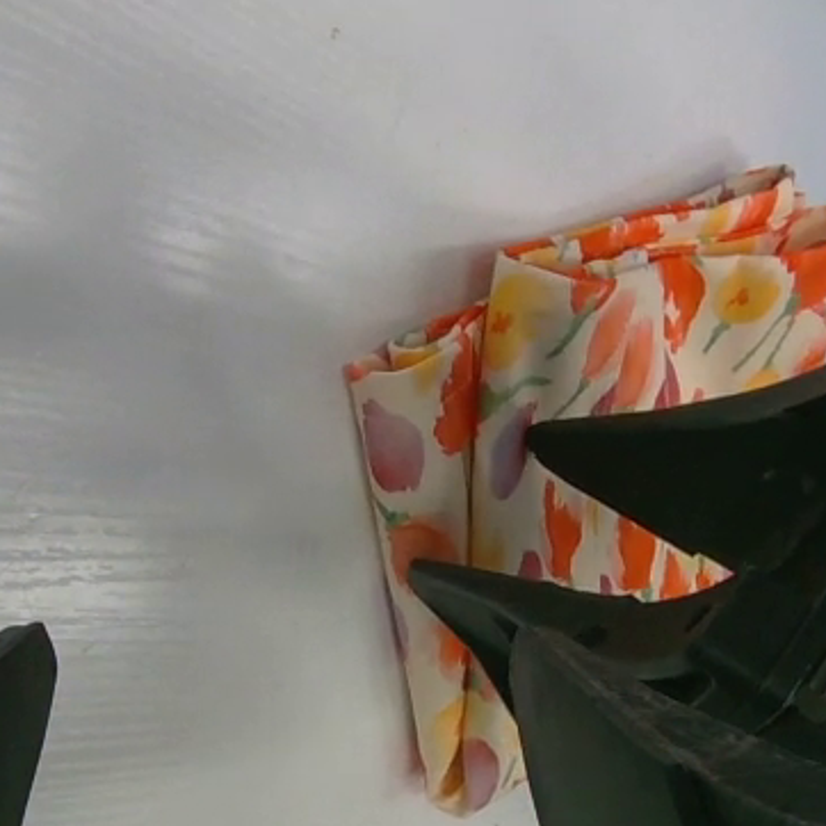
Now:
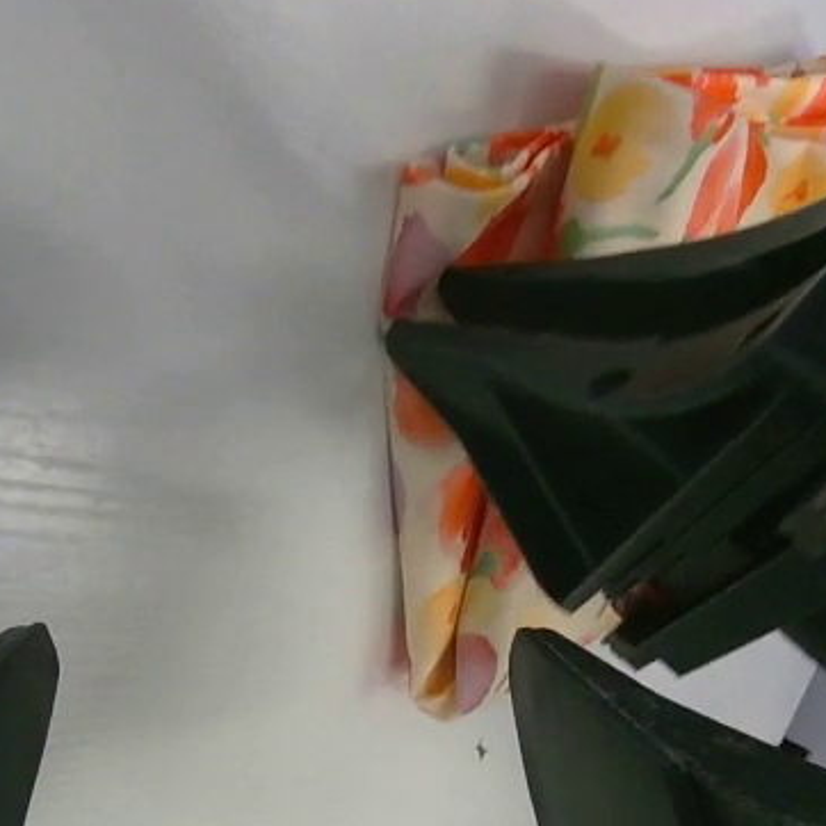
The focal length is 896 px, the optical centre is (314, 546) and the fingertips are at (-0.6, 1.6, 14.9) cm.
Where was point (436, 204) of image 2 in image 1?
[385, 387]
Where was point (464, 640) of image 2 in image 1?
[468, 744]
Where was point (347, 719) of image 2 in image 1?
[367, 822]
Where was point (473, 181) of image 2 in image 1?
[414, 366]
